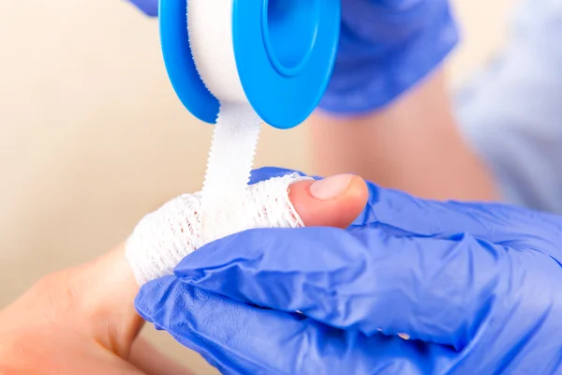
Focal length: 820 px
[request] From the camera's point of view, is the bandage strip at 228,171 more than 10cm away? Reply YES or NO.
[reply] YES
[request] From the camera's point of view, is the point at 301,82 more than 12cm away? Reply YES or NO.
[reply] YES
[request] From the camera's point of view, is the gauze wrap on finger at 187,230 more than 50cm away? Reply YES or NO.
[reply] NO
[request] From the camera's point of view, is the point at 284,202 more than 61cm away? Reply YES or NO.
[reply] NO
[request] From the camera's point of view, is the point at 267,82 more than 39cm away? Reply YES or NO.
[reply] NO
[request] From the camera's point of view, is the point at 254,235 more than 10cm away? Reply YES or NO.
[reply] YES
